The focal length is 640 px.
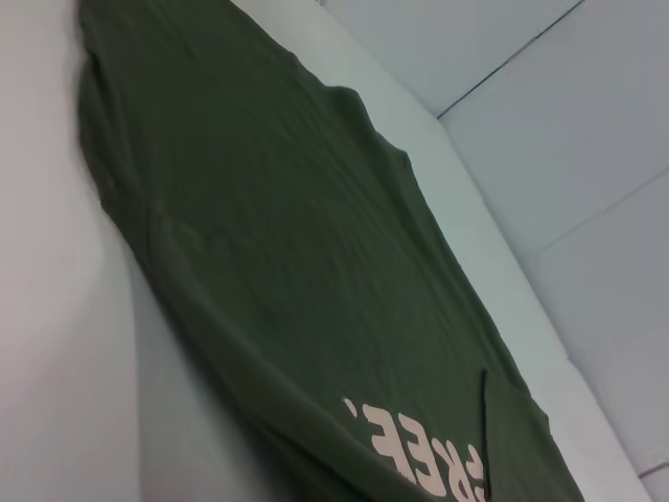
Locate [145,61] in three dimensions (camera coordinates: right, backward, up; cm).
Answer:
(-12.6, -44.7, 13.5)

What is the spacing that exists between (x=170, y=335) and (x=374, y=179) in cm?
44.1

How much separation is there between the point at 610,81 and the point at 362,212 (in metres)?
0.734

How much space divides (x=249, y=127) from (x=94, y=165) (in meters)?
0.202

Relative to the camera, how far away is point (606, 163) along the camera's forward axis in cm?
108.1

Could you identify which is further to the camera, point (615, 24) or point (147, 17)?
point (615, 24)

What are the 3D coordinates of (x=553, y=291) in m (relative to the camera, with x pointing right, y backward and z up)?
(0.376, -1.067, -0.060)

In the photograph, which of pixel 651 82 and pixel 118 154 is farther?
pixel 651 82

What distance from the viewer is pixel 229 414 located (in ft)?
1.005

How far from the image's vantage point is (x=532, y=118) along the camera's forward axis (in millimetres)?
1197

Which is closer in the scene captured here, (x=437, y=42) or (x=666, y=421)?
(x=666, y=421)

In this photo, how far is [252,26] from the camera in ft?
2.246

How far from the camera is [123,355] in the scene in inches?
11.09

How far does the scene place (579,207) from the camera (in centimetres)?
108.7

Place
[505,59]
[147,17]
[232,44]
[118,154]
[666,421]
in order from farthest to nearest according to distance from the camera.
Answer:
[505,59], [666,421], [232,44], [147,17], [118,154]

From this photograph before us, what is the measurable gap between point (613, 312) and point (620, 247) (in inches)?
4.21

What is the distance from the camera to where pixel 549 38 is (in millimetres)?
1219

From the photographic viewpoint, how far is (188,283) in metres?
0.330

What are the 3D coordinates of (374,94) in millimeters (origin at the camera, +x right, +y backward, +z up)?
(74, -997, 251)

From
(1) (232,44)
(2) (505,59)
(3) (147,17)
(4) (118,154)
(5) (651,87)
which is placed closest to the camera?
(4) (118,154)

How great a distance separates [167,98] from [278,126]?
0.150 m

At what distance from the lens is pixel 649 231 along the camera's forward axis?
1.001 metres

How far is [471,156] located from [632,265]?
38.2 centimetres
